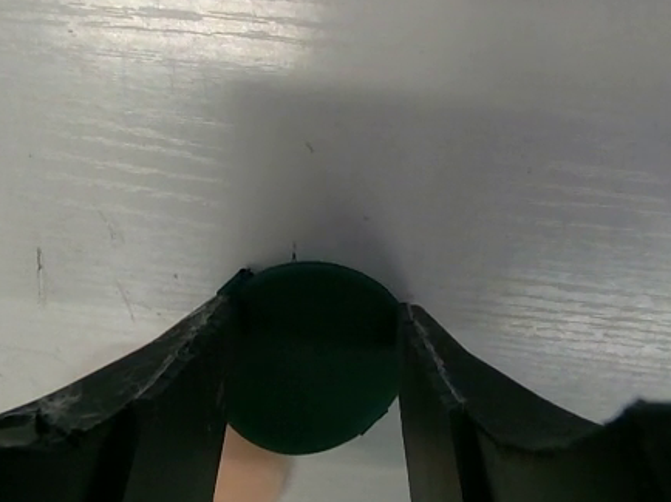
Q: whats the distance gripper tips -> the green disc
Answer in centimetres.
A: 1.7 centimetres.
